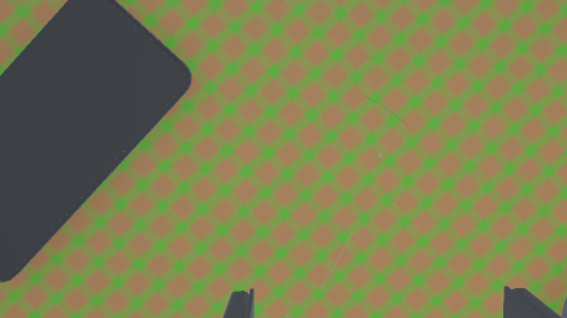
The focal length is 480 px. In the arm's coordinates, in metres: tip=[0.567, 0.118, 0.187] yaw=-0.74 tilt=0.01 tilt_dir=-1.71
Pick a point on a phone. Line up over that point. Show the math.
Phone: at (63, 125)
Spot straight below the gripper: (323, 171)
Error right in the picture ≈ -0.128 m
Error up in the picture ≈ 0.024 m
Picture right, in the arm's axes = (cos(yaw), sin(yaw)) = (cos(-0.74), sin(-0.74)) = (0.738, -0.674)
Picture up, in the arm's axes = (-sin(yaw), cos(yaw)) = (0.674, 0.738)
Move = error right × picture right + error up × picture up = -0.128 × (0.738, -0.674) + 0.024 × (0.674, 0.738) = (-0.078, 0.104) m
Target = tip + move = (0.567, 0.118) + (-0.078, 0.104) = (0.489, 0.222) m
Length of the move = √((-0.078)² + 0.104²) = 0.130 m
Already lined up (within 0.02 m)? 0.130 ≥ 0.02, so no
